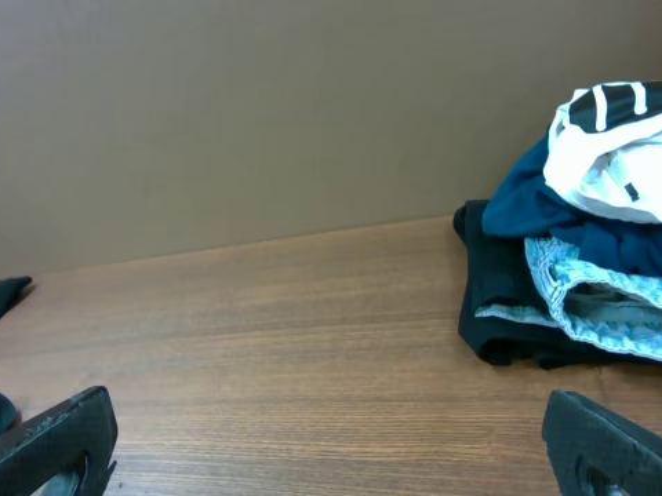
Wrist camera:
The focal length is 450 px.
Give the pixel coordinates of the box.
I don't see any box in this image.
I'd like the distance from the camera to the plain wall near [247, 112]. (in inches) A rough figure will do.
Roughly 23 in from the viewpoint.
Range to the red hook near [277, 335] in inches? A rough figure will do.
I don't see any red hook in this image.
